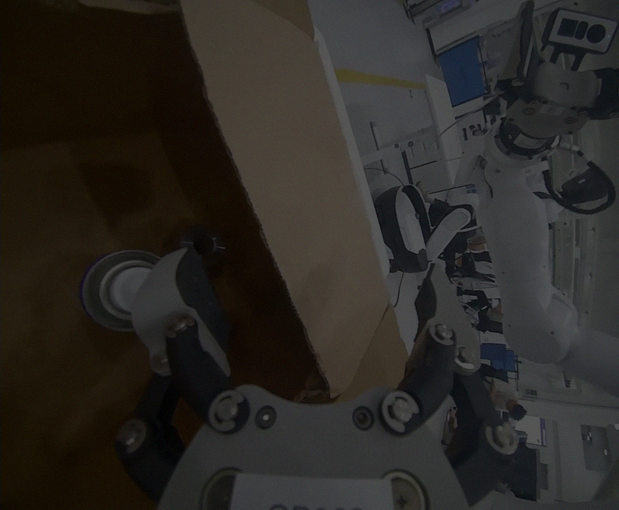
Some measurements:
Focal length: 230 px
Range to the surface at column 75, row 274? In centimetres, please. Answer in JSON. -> {"value_cm": 16.5}
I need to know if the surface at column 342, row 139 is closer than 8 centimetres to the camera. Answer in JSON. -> {"value": false}
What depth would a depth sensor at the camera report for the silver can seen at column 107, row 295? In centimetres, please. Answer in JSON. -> {"value_cm": 10.9}
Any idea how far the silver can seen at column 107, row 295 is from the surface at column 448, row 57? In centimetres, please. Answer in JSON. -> {"value_cm": 631.7}
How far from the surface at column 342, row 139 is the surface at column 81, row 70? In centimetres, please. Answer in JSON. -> {"value_cm": 16.6}
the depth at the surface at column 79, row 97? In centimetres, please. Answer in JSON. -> {"value_cm": 12.7}
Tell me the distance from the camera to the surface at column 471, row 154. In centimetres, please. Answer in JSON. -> {"value_cm": 34.0}
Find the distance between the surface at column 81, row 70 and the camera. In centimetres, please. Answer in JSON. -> {"value_cm": 10.7}
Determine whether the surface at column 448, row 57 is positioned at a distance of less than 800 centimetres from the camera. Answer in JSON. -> {"value": true}
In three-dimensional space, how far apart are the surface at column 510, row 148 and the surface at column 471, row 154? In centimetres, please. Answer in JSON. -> {"value_cm": 7.5}
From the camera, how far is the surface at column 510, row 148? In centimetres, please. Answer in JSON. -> {"value_cm": 26.8}
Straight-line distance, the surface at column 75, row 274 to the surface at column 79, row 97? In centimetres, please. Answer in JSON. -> {"value_cm": 12.3}
